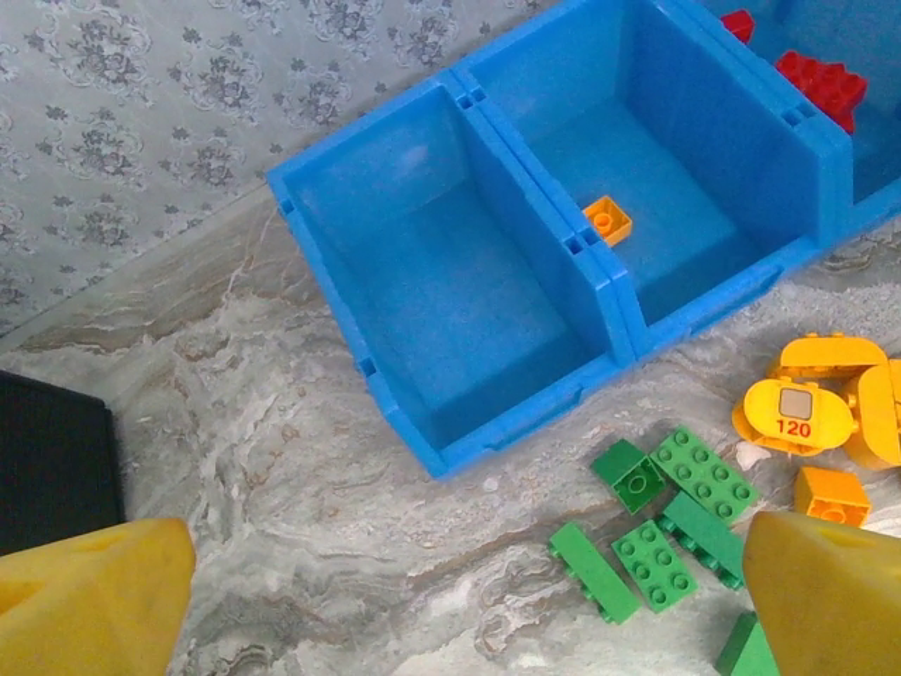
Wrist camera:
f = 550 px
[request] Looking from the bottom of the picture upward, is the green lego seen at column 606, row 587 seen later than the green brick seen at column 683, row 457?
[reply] no
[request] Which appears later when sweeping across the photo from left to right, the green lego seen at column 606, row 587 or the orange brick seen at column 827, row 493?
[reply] the orange brick
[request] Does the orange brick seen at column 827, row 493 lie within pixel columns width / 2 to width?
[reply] yes
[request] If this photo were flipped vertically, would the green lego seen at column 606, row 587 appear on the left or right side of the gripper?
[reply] right
